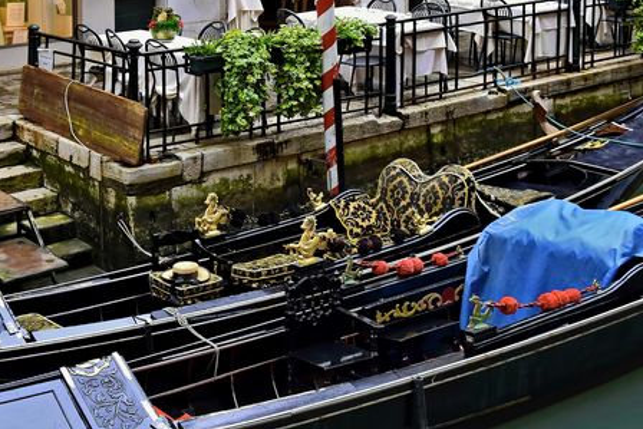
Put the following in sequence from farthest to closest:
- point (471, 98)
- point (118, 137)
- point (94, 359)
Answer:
point (471, 98)
point (118, 137)
point (94, 359)

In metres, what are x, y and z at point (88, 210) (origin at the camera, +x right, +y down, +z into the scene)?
(-1.51, -0.03, 10.22)

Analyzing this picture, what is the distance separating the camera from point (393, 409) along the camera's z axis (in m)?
7.45

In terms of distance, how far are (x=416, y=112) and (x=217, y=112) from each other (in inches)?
73.3

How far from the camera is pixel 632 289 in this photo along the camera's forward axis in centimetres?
849

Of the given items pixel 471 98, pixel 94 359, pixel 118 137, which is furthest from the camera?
pixel 471 98

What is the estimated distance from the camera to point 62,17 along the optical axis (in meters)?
12.8

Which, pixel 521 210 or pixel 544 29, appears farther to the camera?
pixel 544 29

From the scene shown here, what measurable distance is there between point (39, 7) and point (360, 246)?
16.6 feet

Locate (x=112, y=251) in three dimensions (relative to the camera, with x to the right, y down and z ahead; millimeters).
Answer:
(-1327, 237, 10047)

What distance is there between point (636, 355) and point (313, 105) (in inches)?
121

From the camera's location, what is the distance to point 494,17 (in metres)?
12.4

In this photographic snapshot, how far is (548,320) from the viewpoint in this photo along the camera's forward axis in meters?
8.09

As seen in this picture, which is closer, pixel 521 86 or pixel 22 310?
pixel 22 310

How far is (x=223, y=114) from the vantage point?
10370mm

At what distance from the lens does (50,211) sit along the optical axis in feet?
33.9

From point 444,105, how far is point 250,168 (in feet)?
6.49

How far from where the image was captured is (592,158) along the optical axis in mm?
11114

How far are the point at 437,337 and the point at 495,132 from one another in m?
4.56

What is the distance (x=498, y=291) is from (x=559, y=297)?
33 centimetres

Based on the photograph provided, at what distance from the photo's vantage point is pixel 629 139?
1145cm

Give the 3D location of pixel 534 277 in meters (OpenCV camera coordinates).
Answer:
(1.08, 0.32, 8.24)

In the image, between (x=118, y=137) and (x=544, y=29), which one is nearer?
(x=118, y=137)
